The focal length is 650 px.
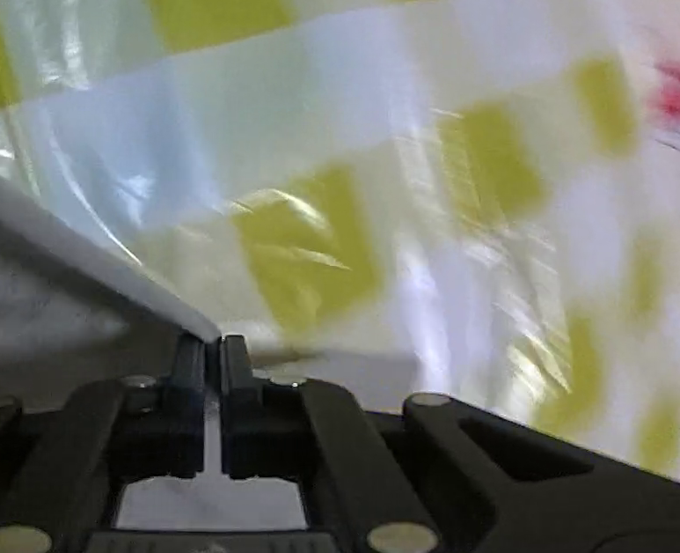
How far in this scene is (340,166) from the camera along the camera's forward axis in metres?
0.25

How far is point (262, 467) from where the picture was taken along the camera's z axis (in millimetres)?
99

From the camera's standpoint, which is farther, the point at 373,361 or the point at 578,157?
the point at 578,157

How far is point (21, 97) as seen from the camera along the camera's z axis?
0.18 meters

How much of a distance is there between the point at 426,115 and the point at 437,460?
0.710 ft

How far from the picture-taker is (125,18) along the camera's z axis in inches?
7.85

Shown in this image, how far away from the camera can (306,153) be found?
0.786 ft

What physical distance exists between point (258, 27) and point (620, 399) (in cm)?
28.8

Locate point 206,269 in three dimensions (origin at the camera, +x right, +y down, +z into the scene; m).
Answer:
(-0.044, -0.002, 0.214)

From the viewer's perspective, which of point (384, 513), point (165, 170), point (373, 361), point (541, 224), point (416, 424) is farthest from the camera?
point (541, 224)

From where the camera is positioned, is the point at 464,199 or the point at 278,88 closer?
the point at 278,88

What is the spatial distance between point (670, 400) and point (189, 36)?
38.2cm

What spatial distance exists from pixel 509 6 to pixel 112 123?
22.2cm

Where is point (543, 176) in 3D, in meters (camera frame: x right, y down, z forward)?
(0.103, -0.047, 0.319)

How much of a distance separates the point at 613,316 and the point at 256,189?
0.23 m

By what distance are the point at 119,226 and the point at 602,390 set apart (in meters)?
0.28

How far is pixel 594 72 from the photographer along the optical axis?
0.35 metres

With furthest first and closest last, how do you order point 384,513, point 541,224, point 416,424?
point 541,224, point 416,424, point 384,513

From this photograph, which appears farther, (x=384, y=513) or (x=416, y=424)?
(x=416, y=424)

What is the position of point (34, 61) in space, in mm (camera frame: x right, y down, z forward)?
(-94, -66, 181)

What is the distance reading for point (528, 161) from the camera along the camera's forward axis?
1.027 feet

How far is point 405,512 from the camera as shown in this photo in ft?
0.22

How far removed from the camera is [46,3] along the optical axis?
0.600 ft
